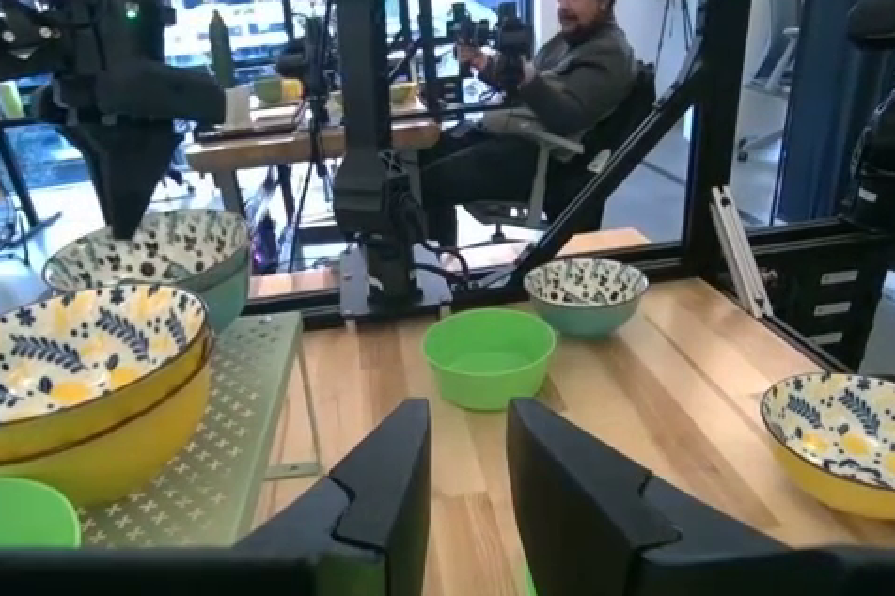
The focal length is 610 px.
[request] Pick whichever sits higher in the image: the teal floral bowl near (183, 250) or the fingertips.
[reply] the teal floral bowl near (183, 250)
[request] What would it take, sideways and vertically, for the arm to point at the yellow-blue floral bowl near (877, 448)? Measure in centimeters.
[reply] 30.5 right, 16.6 down
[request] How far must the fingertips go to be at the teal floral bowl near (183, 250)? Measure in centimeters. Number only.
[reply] 35.1
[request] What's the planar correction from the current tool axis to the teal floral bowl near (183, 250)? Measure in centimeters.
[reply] 16.8 left, 3.9 down
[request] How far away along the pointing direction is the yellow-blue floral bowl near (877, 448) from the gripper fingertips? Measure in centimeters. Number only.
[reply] 26.4
